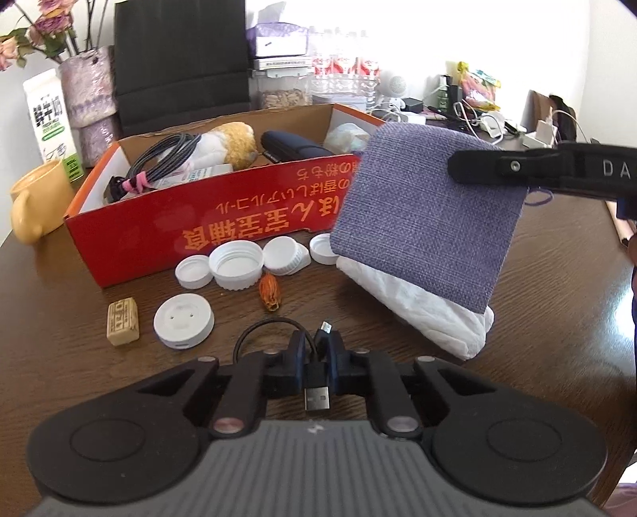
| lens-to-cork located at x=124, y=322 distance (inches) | 7 |
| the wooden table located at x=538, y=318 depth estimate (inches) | 7 |
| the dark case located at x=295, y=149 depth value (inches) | 11 |
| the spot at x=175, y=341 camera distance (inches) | 6 |
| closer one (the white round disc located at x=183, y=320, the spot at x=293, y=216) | white round disc located at x=183, y=320 |
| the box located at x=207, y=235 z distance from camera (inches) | 9 |
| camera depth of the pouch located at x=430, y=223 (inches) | 6 |
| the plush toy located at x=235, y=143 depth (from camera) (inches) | 12 |
